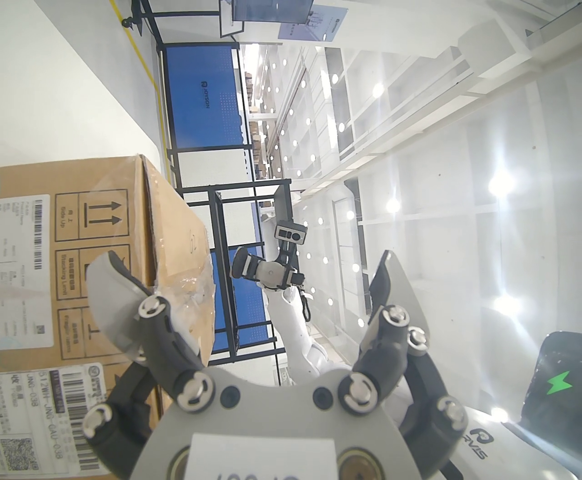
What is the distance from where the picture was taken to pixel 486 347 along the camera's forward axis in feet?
11.386

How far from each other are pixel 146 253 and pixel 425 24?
4608 millimetres

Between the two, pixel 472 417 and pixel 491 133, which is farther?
pixel 491 133

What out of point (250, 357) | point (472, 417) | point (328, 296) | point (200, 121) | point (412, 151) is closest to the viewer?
point (472, 417)

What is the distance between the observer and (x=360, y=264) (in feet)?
17.369

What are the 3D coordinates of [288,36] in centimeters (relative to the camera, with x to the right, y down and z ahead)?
(14.5, -287.7, 287.0)

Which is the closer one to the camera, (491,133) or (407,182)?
(491,133)

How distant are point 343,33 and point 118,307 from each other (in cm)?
423.5

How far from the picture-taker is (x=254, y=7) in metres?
2.030

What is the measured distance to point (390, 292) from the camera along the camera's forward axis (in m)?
0.094

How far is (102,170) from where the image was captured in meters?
0.145

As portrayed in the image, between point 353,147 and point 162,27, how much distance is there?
3874mm

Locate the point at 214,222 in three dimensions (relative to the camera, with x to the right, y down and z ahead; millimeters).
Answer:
(-275, -96, 947)

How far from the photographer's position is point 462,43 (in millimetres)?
2899

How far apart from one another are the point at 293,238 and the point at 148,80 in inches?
121.76

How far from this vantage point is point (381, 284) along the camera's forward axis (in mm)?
107

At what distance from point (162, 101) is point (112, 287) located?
12.080 feet

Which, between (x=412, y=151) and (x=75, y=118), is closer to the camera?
(x=75, y=118)

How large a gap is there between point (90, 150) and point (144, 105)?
259.2 cm

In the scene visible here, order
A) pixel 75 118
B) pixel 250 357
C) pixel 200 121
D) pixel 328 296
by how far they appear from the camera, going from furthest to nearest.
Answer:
pixel 328 296, pixel 200 121, pixel 250 357, pixel 75 118

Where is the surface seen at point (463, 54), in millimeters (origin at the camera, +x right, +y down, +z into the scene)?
(2782, -2846, 2937)

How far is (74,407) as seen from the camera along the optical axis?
0.126 meters

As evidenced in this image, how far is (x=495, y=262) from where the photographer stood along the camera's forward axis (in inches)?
132.17
